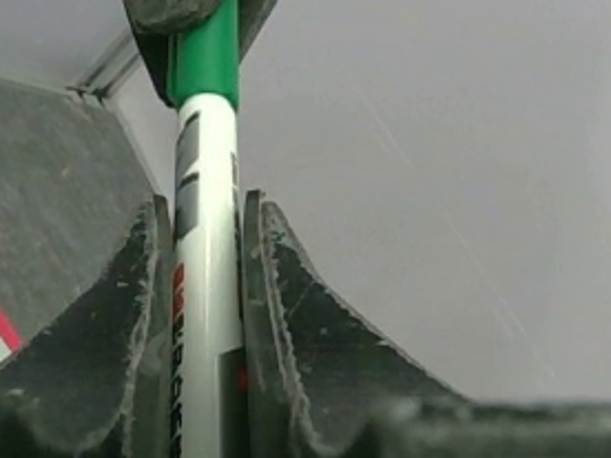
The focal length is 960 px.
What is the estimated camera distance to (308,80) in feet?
3.073

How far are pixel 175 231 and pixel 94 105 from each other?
0.927m

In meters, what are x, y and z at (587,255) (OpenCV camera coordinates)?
(0.219, 0.018, 0.777)

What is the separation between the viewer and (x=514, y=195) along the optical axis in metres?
0.813

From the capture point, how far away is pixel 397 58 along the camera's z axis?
0.884m

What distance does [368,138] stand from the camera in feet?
2.932

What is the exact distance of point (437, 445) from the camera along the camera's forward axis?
3.4 centimetres

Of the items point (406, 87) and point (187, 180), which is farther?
point (406, 87)

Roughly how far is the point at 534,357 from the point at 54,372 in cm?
74.9

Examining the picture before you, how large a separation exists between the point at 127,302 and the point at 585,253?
2.366ft

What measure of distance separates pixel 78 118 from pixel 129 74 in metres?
0.122

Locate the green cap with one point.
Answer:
(204,49)

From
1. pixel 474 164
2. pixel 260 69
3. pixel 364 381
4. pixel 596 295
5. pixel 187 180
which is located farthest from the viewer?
pixel 260 69

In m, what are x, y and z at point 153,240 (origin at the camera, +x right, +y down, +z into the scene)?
(-0.019, 0.001, 0.116)

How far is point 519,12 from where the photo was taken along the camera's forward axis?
0.820 meters

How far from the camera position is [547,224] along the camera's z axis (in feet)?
2.611

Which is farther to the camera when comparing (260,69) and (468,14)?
(260,69)

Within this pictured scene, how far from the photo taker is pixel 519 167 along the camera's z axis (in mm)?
813
